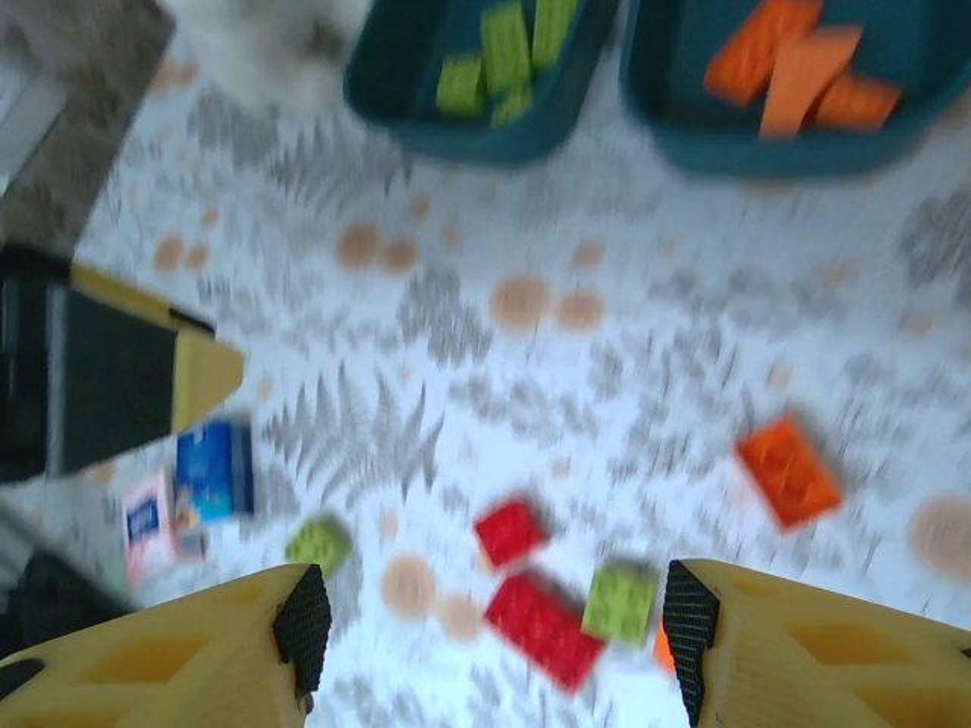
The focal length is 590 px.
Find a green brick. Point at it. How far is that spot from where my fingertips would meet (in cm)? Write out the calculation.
Where the fingertips would meet: pixel (497, 589), depth ~ 9.3 cm
Green brick: pixel (622, 595), depth ~ 30.3 cm
Ahead = object depth - fingertip depth = 30.3 - 9.3 = 21.0 cm
Right of the fingertips ~ 6.7 cm
Down from the fingertips ~ 8.4 cm
Total distance = sqrt(ahead**2 + right**2 + down**2) = sqrt(21.0**2 + 6.7**2 + 8.4**2) = 23.6 cm
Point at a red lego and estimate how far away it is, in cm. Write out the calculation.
Pixel: (524, 613)
Edge pixels: (499, 590), (590, 671)
Apparent size = sqrt((590 - 499)**2 + (671 - 590)**2) = 122 px
Real size ~ 6.2 cm
Distance = focal length * real size / apparent size = 590 * 6.2 / 122 = 30.0 cm
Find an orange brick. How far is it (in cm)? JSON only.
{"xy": [739, 72], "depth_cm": 34.7}
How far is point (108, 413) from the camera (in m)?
0.182
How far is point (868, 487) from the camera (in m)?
0.288
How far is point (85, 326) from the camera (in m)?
0.172
